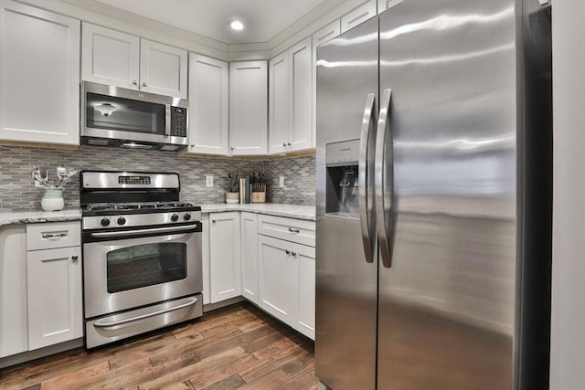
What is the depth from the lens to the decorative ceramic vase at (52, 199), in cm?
216.4
